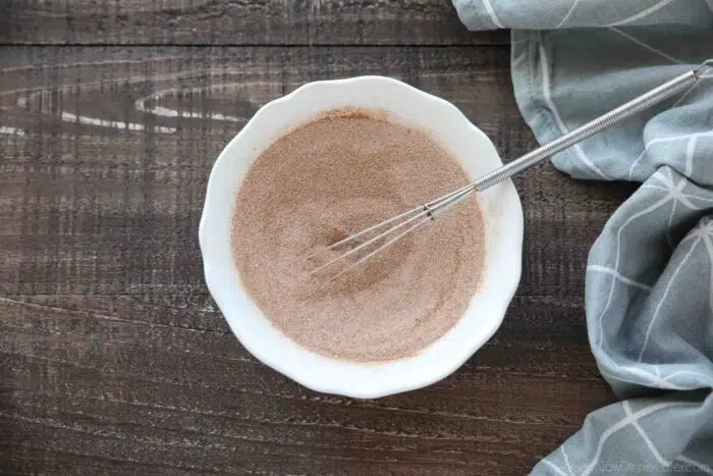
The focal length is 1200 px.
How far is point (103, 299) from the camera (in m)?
0.574
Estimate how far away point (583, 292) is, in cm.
58.0
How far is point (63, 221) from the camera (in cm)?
57.6
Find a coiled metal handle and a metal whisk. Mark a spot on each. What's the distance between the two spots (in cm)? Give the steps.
Coiled metal handle: at (595, 125), depth ≈ 53.5 cm
Metal whisk: at (497, 175), depth ≈ 53.9 cm
Gap across the image ≈ 4.9 cm
Depth gap = 53.9 − 53.5 = 0.4 cm
Total distance = √(gap across the image² + depth gap²) = √(4.9² + 0.4²) = 4.9 cm
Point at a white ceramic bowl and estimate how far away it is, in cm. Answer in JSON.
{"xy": [489, 202], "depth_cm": 55.8}
